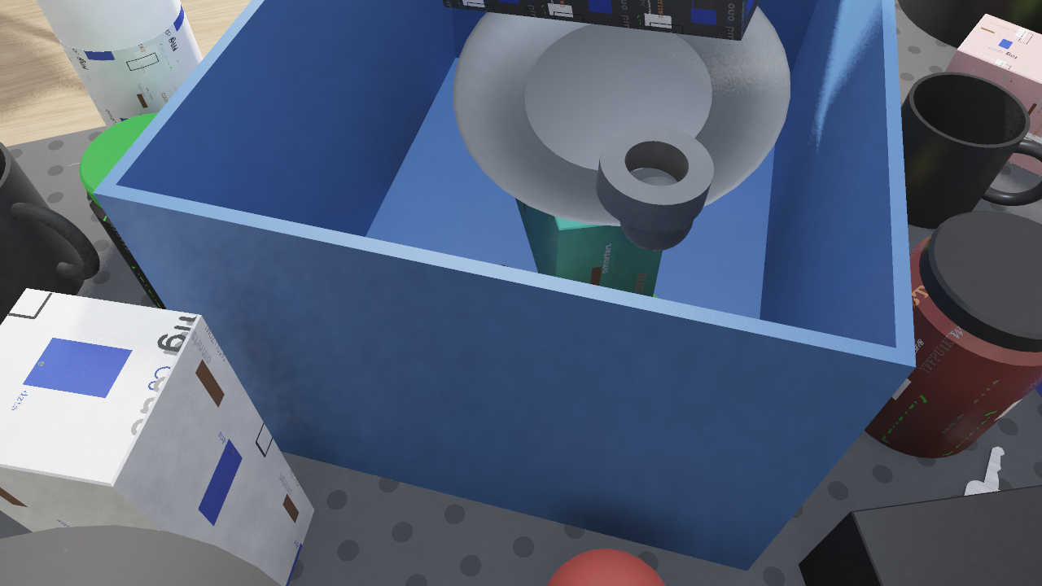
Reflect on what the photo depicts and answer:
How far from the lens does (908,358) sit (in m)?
0.247

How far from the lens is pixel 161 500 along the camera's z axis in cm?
27.1

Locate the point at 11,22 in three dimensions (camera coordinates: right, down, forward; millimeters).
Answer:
(-1332, -708, 1983)

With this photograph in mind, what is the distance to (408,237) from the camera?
561 millimetres

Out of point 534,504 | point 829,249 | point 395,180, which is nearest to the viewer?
point 829,249

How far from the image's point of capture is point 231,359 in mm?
375

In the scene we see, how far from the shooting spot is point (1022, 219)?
0.400 meters

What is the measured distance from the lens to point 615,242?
17.42 inches

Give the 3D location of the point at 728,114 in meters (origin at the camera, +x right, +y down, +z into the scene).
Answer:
(0.126, -0.109, 0.461)

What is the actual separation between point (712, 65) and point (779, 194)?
0.119 m

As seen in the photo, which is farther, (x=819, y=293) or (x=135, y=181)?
(x=819, y=293)

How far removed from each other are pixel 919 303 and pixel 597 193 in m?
0.175

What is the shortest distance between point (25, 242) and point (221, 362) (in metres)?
0.269

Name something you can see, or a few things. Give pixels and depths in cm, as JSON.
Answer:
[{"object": "jar", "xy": [968, 334], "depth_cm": 37.5}, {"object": "mug", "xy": [37, 242], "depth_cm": 48.7}]

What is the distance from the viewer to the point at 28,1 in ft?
6.694

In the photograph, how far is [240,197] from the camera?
0.380 meters

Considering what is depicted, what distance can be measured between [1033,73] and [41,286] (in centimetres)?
72.4

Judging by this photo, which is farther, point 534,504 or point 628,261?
point 628,261
